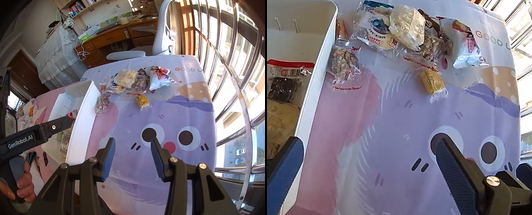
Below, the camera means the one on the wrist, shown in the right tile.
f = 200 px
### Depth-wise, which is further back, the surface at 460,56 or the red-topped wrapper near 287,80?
the surface at 460,56

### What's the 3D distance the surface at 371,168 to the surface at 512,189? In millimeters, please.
approx. 228 mm

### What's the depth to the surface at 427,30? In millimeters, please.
approx. 355 mm

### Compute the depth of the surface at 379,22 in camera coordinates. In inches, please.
approx. 12.3 in

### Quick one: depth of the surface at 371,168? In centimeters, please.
approx. 27.9 cm

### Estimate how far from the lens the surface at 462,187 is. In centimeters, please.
approx. 8.7 cm

